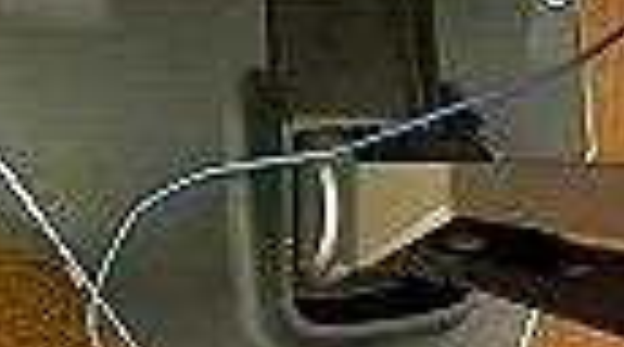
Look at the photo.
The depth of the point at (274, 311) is 41.1 cm.
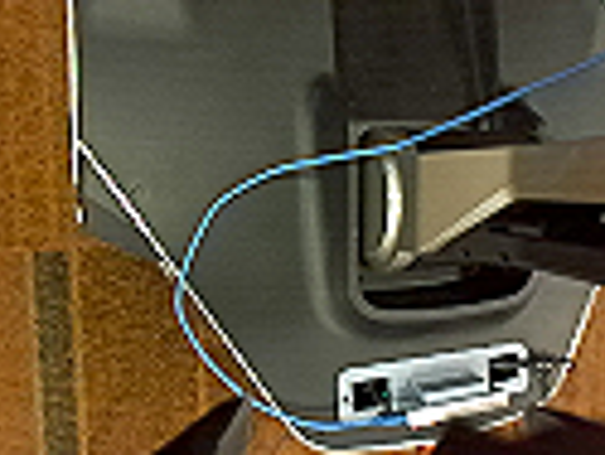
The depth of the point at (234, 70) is 39.1 cm.
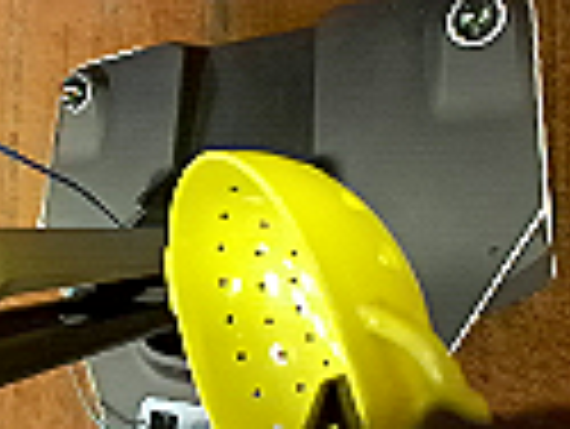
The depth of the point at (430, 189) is 39.8 cm.
